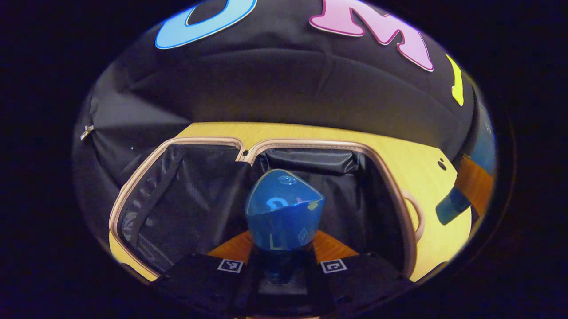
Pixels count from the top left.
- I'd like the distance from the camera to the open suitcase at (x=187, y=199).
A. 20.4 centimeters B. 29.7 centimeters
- A. 20.4 centimeters
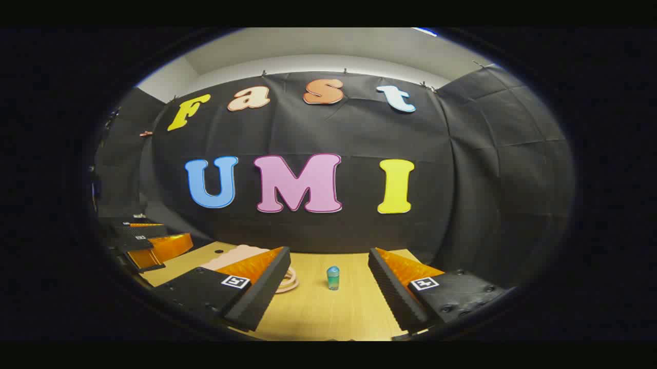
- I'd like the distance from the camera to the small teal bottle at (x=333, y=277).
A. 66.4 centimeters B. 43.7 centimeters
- B. 43.7 centimeters
